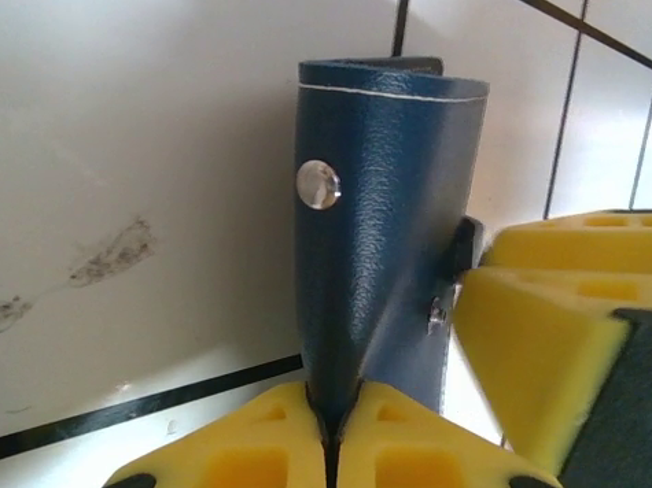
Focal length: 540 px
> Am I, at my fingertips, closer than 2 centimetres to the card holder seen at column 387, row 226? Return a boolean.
False
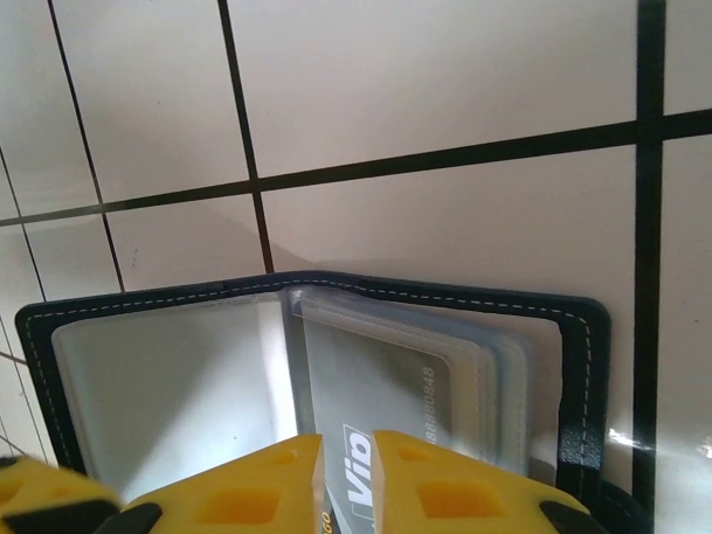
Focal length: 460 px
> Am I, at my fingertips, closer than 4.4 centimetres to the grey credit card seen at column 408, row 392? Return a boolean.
True
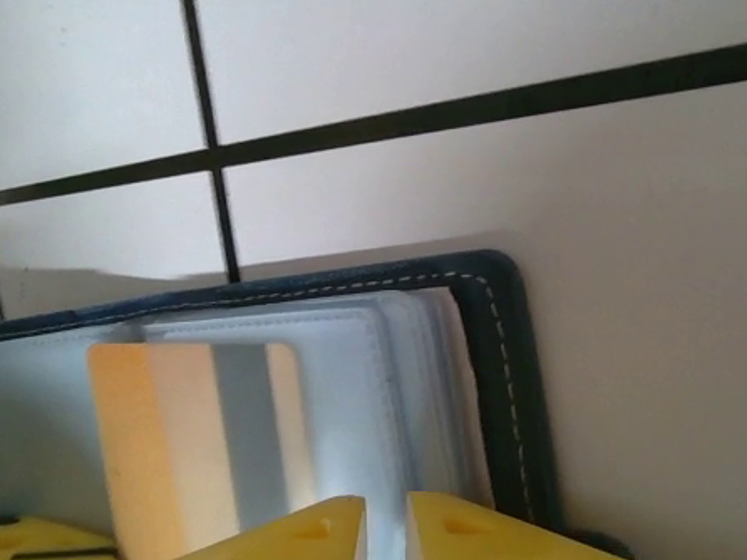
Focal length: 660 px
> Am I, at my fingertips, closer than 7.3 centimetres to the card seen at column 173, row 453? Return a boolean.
True
